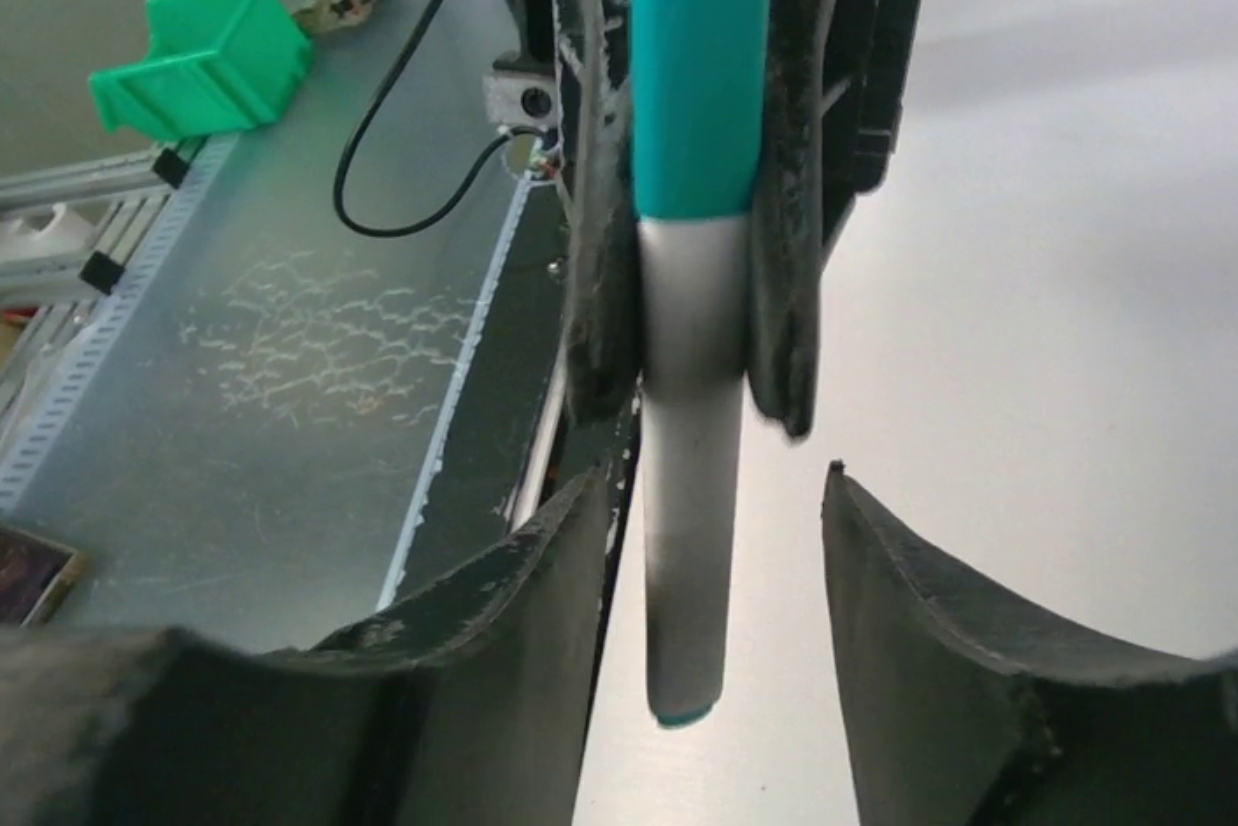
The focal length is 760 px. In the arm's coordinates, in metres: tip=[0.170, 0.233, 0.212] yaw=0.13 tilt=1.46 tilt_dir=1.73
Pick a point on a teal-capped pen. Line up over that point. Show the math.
Teal-capped pen: pixel (698, 23)
Going straight down, the gripper lands at: (847, 695)
Gap right in the picture: about 0.024 m (as if seen from straight overhead; perspective puts the point's pixel left of the landing spot)
Gap up in the picture: about -0.001 m
Picture right, in the arm's axes = (cos(yaw), sin(yaw)) = (cos(0.13), sin(0.13)) = (0.992, 0.130)
Picture up, in the arm's axes = (-sin(yaw), cos(yaw)) = (-0.130, 0.992)
Move = gap right * picture right + gap up * picture up = 0.024 * (0.992, 0.130) + (-0.001) * (-0.130, 0.992) = (0.024, 0.002) m
New position = tip + move = (0.170, 0.233) + (0.024, 0.002) = (0.194, 0.235) m
Distance to move = sqrt(0.024^2 + 0.002^2) = 0.024 m
Lined up before moving (within 0.02 m)? 0.024 >= 0.02, so no
